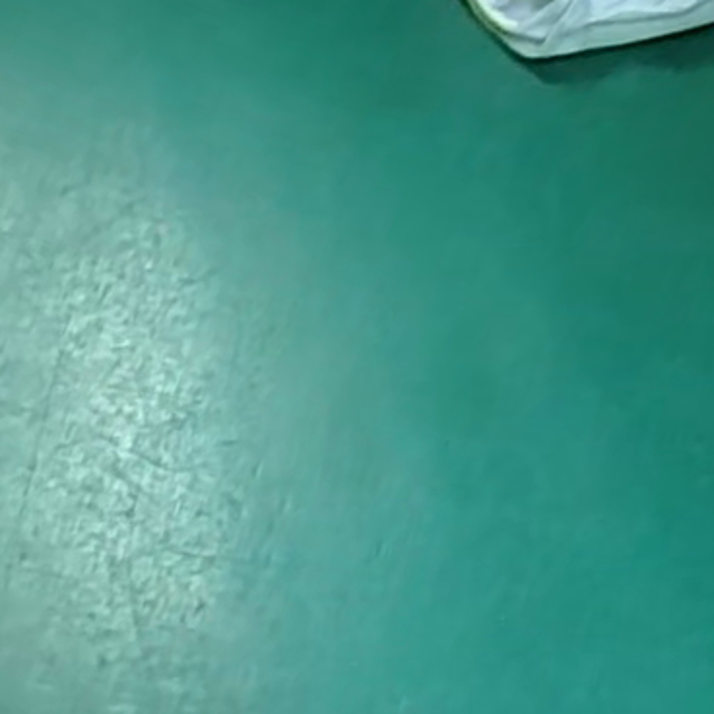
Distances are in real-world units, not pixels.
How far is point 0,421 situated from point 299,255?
100mm

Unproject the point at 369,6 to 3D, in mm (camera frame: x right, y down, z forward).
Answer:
(4, -122, 438)

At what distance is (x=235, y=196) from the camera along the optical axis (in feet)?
1.23

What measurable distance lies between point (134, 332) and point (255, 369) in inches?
1.30

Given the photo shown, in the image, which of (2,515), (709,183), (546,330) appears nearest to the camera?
(2,515)

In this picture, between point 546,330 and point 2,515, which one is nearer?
point 2,515

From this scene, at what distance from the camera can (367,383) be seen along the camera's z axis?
0.33 meters

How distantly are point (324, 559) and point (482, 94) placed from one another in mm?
181

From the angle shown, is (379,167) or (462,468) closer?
(462,468)

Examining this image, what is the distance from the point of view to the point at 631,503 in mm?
316

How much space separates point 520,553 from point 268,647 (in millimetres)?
64

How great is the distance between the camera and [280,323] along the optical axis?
1.123 feet

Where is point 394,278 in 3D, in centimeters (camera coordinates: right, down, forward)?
(1.1, -2.2, 35.8)

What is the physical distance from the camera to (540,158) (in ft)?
1.29

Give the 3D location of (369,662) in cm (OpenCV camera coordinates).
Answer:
(0.3, 6.7, 28.3)

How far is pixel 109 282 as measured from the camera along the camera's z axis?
0.34m

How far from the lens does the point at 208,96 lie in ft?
1.37

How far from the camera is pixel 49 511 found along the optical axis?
0.972 feet

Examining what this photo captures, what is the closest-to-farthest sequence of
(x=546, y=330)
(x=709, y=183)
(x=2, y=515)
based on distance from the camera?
(x=2, y=515), (x=546, y=330), (x=709, y=183)

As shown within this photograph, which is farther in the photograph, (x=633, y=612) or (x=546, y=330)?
(x=546, y=330)

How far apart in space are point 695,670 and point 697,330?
0.10 meters

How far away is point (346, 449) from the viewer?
0.32 meters

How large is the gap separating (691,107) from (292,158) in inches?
5.11
